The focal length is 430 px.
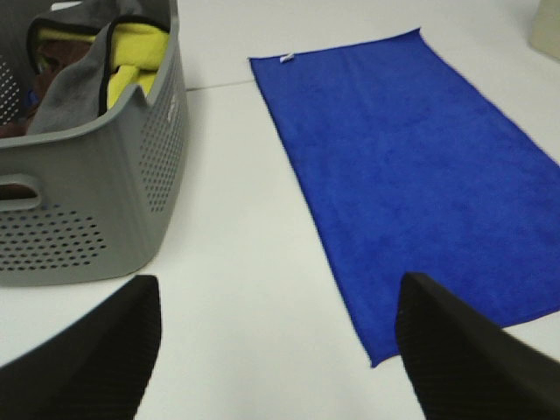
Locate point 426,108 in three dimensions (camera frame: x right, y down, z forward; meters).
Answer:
(0.224, -0.124, 0.656)

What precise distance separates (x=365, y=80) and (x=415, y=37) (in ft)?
0.605

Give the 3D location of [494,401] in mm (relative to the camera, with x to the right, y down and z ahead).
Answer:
(36, 35, 73)

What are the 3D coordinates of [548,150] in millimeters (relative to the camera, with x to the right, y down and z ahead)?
(362, -55, 586)

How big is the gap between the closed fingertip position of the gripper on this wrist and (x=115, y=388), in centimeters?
4.6

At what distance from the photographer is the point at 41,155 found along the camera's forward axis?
1.078ft

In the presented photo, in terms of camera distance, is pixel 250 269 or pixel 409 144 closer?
pixel 250 269

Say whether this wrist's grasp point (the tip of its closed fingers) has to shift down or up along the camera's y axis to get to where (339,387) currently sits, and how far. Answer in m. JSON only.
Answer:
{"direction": "down", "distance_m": 0.138}

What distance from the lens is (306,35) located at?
836 millimetres

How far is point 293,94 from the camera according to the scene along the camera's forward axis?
70.0cm

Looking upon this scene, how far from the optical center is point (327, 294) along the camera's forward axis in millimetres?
440

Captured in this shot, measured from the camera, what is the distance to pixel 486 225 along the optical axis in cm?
50.1

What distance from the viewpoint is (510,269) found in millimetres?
459

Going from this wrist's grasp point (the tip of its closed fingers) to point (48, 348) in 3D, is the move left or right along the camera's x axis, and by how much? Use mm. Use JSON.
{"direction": "left", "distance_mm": 42}

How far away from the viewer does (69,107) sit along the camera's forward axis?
1.575ft

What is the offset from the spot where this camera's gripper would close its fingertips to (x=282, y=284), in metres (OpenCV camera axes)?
(0.004, 0.066, 0.329)

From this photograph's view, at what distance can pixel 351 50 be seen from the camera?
0.785m

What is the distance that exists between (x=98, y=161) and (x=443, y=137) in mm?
461

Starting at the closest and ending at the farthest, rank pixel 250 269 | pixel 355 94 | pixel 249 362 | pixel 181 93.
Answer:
1. pixel 249 362
2. pixel 250 269
3. pixel 181 93
4. pixel 355 94

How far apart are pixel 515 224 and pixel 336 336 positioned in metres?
0.257

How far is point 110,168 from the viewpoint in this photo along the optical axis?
1.186 feet

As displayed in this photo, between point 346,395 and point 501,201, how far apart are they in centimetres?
30.8

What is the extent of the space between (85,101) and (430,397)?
481mm

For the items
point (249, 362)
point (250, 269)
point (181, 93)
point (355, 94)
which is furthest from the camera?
point (355, 94)

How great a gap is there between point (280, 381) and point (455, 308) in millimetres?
318

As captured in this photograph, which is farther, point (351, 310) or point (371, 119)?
point (371, 119)

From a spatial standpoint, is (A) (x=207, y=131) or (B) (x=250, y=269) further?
(A) (x=207, y=131)
